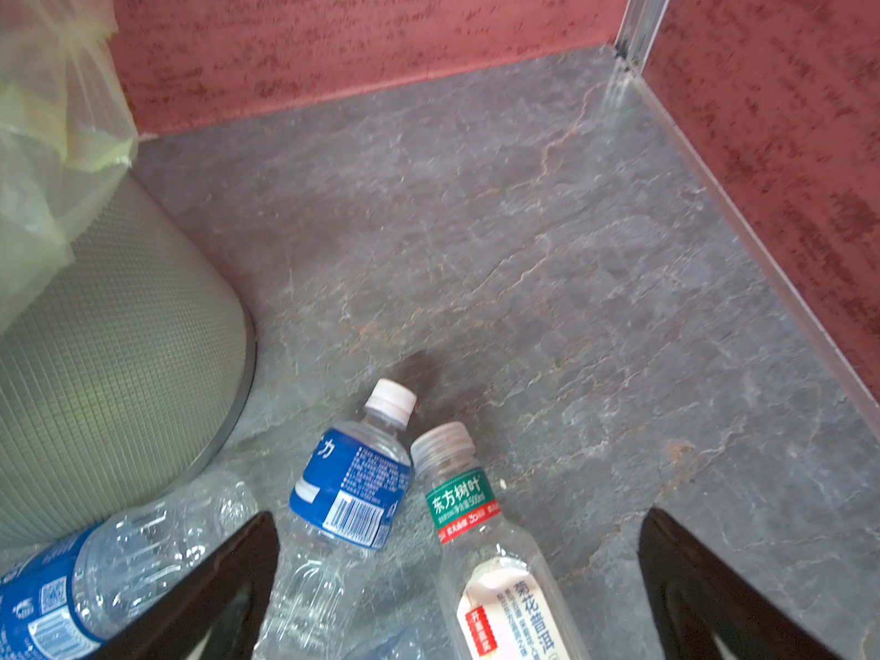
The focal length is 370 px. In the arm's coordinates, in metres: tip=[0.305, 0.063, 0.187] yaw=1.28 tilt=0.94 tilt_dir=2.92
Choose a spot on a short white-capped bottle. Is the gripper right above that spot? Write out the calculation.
Short white-capped bottle: pixel (509, 620)
Spot straight below the gripper: (468, 527)
Error right in the picture ≈ 0.020 m
Error up in the picture ≈ -0.038 m
Picture right, in the arm's axes = (cos(yaw), sin(yaw)) = (cos(1.28), sin(1.28)) = (0.287, 0.958)
Picture up, in the arm's axes = (-sin(yaw), cos(yaw)) = (-0.958, 0.287)
Move = error right × picture right + error up × picture up = 0.020 × (0.287, 0.958) + (-0.038) × (-0.958, 0.287) = (0.042, 0.008) m
Goal = tip + move = (0.305, 0.063) + (0.042, 0.008) = (0.347, 0.071) m
Distance to move = √(0.042² + 0.008²) = 0.043 m
Lined up (within 0.02 m)? 0.043 ≥ 0.02, so no
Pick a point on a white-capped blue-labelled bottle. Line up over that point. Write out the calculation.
White-capped blue-labelled bottle: pixel (351, 487)
Spot straight below the gripper: (468, 527)
Error right in the picture ≈ -0.065 m
Error up in the picture ≈ 0.019 m
Picture right, in the arm's axes = (cos(yaw), sin(yaw)) = (cos(1.28), sin(1.28)) = (0.287, 0.958)
Picture up, in the arm's axes = (-sin(yaw), cos(yaw)) = (-0.958, 0.287)
Move = error right × picture right + error up × picture up = -0.065 × (0.287, 0.958) + 0.019 × (-0.958, 0.287) = (-0.037, -0.057) m
Goal = tip + move = (0.305, 0.063) + (-0.037, -0.057) = (0.268, 0.006) m
Distance to move = √((-0.037)² + (-0.057)²) = 0.068 m
Lined up before the move (within 0.02 m)? 0.068 ≥ 0.02, so no
